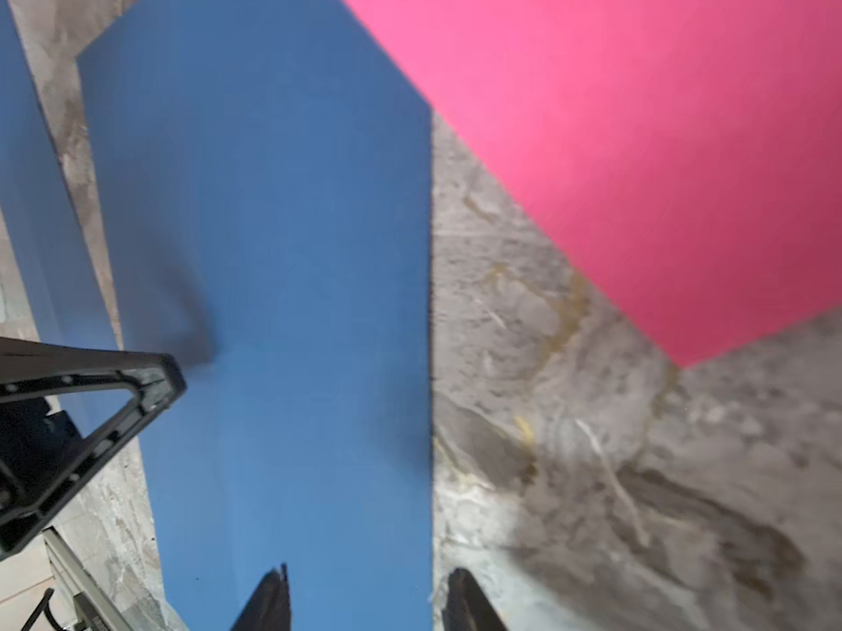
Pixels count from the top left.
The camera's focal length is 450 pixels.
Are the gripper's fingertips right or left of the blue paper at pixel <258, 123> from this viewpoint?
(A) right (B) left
(A) right

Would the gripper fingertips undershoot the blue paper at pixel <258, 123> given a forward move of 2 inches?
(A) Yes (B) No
(A) Yes

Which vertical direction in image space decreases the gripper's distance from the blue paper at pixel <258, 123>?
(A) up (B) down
(A) up

